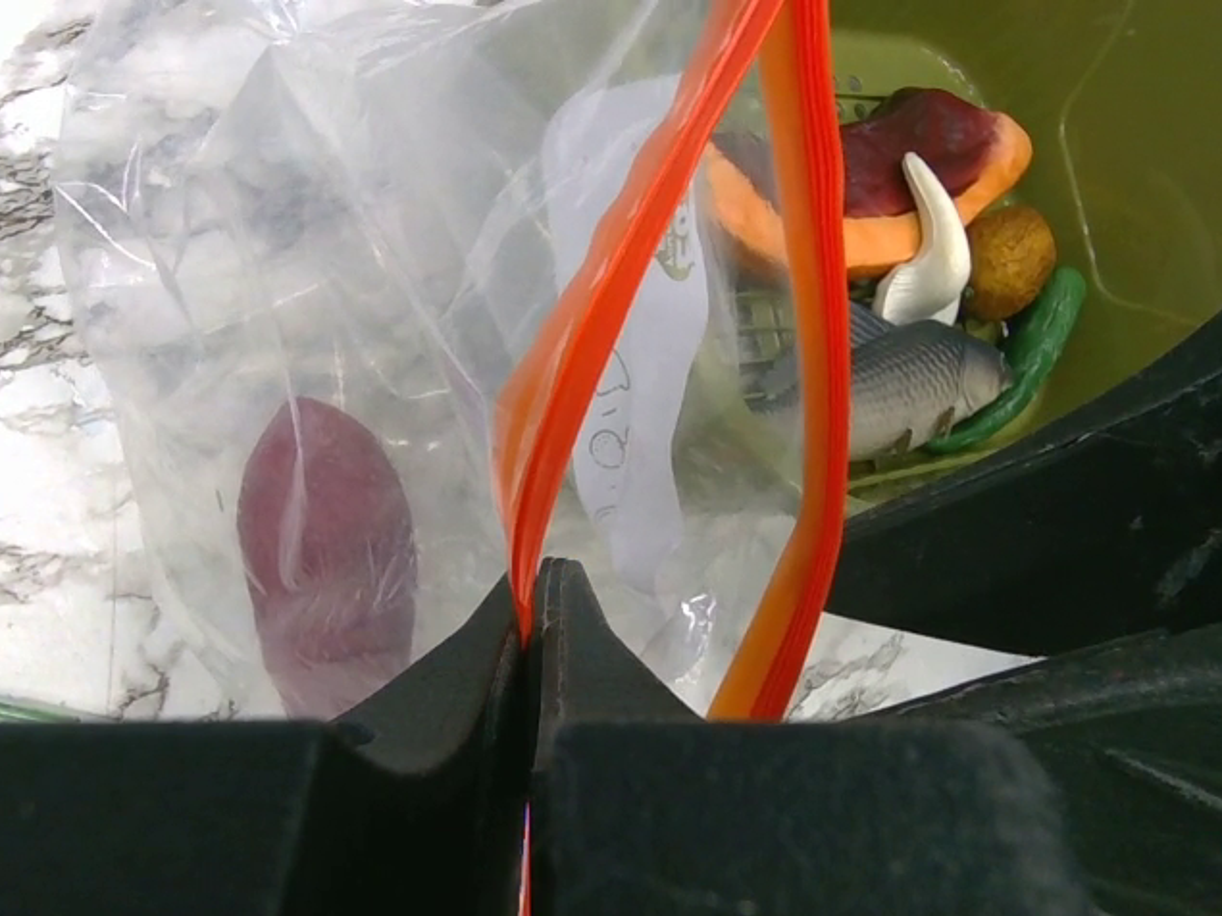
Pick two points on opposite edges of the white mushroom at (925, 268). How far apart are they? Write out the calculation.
Actual size ≈ 6.8 cm
Edge pixels: (914, 320), (943, 186)
Size in the image = sqrt((943 - 914)^2 + (320 - 186)^2) = 137 px
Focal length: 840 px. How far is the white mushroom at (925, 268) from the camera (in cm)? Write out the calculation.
Depth = focal length * actual size / size in the image = 840 * 6.8 / 137 = 41.7 cm
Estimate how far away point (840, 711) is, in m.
0.425
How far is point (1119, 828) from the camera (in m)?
0.104
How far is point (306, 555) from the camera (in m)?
0.301
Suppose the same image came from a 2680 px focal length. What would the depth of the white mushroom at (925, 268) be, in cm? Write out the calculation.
Depth = focal length * actual size / size in the image = 2680 * 6.8 / 137 = 133.0 cm
